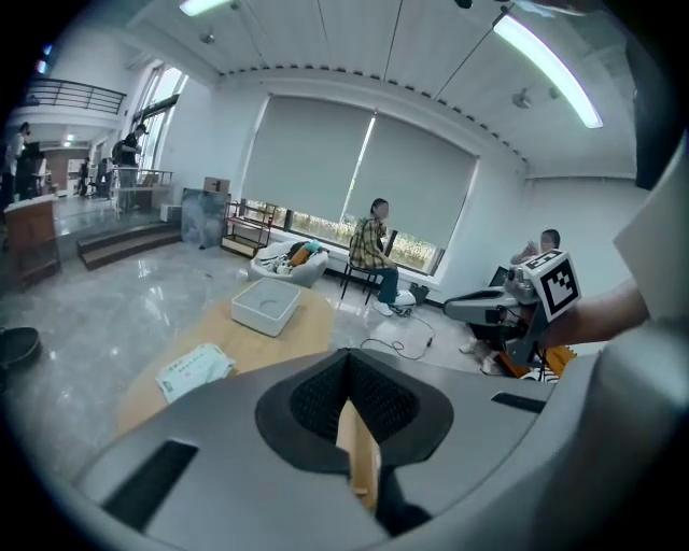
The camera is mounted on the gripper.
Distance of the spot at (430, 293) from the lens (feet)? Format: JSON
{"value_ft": 8.4}

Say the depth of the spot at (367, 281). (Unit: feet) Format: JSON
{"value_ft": 8.3}

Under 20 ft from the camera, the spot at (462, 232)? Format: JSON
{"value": true}

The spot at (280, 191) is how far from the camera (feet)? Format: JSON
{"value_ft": 7.6}

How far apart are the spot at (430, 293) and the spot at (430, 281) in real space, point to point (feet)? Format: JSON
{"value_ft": 0.7}

